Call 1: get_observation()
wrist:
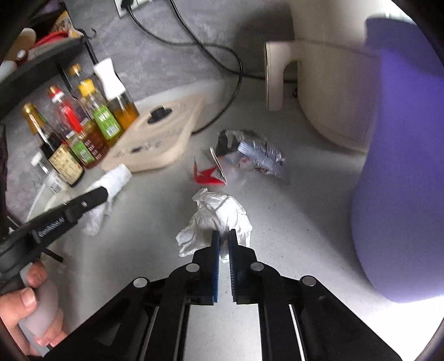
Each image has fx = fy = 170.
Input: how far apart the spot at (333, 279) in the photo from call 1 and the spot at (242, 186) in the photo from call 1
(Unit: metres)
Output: 0.132 m.
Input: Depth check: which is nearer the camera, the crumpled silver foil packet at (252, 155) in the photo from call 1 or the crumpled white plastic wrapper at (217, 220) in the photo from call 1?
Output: The crumpled white plastic wrapper.
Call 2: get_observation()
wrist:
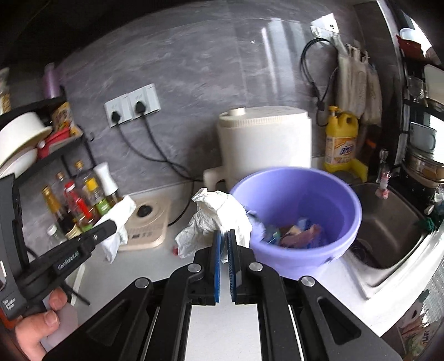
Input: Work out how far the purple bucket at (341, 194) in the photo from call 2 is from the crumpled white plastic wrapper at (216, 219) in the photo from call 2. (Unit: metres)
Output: 0.219 m.
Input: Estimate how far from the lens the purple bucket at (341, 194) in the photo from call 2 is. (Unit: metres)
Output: 0.223 m.
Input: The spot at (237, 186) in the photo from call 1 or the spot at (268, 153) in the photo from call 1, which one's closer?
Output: The spot at (268, 153) in the photo from call 1.
